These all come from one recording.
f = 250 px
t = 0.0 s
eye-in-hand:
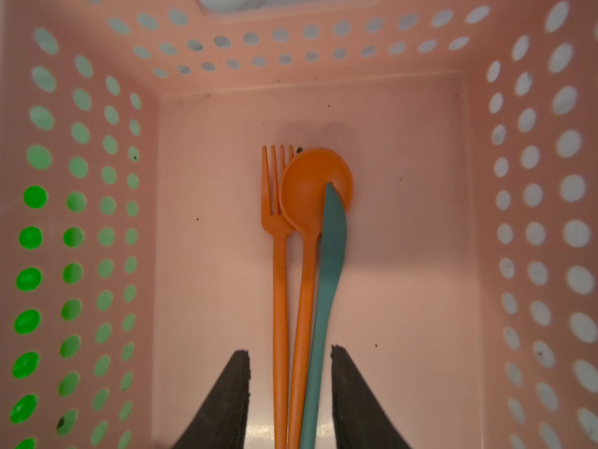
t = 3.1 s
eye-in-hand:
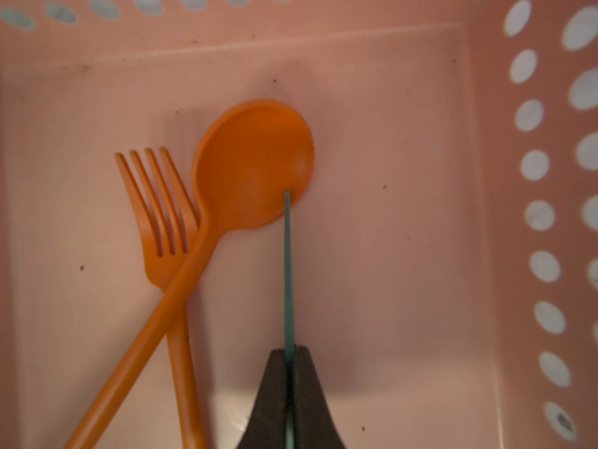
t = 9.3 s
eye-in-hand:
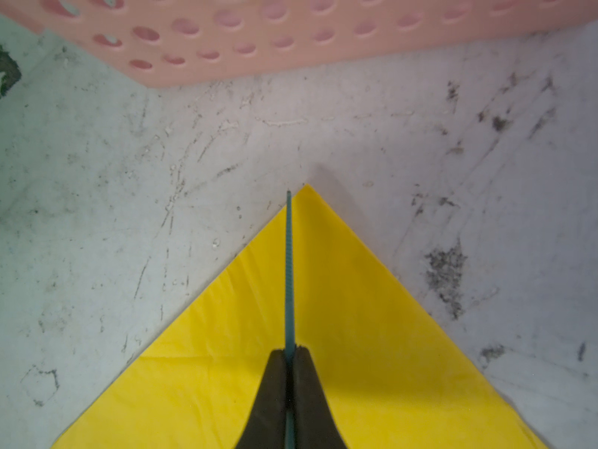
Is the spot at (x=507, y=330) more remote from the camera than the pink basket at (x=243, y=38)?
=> Yep
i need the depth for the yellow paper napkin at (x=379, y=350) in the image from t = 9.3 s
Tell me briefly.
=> Depth: 4.3 in.
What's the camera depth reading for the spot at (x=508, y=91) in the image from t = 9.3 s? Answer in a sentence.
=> The depth is 4.1 in.
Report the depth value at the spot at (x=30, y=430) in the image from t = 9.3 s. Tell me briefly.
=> 5.3 in, roughly.
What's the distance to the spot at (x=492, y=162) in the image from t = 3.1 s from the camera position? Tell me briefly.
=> Roughly 3.8 in.
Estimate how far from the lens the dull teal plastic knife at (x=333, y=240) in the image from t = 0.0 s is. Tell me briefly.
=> 5.7 in, roughly.
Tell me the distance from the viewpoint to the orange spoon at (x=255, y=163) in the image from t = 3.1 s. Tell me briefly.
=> Roughly 3.5 in from the viewpoint.
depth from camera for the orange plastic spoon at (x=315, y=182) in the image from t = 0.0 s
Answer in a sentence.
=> That's 5.7 in.
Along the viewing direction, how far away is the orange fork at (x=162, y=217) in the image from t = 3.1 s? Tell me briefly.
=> Around 3.6 in.
